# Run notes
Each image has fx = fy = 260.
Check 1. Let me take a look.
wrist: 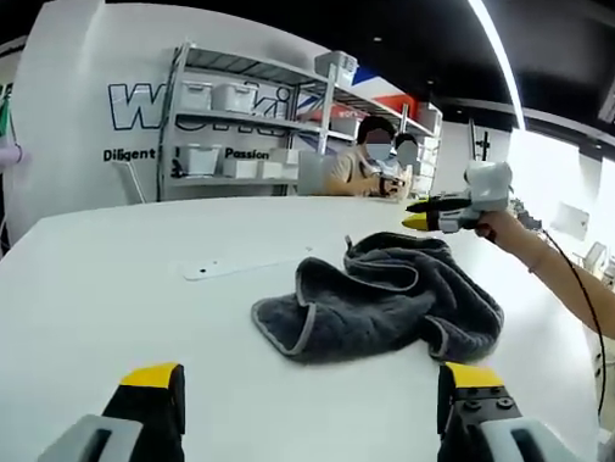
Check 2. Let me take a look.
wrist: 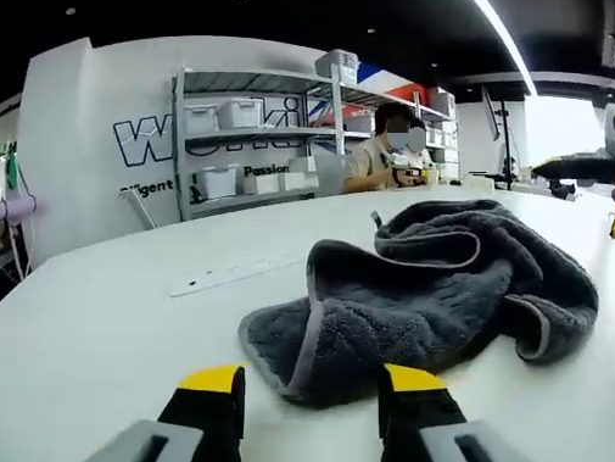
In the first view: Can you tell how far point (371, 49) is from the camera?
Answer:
I'd estimate 289.3 centimetres.
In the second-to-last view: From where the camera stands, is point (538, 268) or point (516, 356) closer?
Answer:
point (516, 356)
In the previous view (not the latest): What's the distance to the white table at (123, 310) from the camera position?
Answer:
Estimated at 24.9 centimetres.
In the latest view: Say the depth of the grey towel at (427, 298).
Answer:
Roughly 17.7 centimetres from the viewpoint.
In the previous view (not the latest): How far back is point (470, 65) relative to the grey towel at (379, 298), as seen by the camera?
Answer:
Point (470, 65) is farther by 227.9 centimetres.
